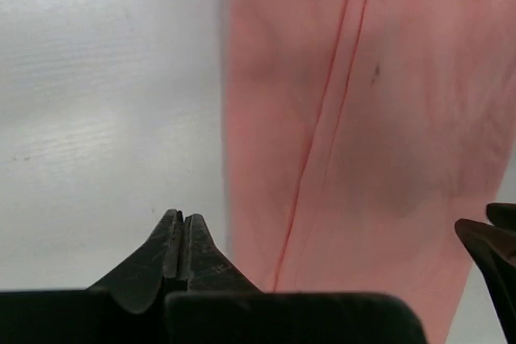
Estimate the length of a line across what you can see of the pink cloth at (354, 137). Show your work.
True size ≈ 17.5 cm
Opposite edges: (227, 137), (513, 137)
Size in pixels = 513 - 227 = 286 px
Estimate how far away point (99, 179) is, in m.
0.244
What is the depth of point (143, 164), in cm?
24.1
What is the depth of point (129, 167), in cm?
24.2
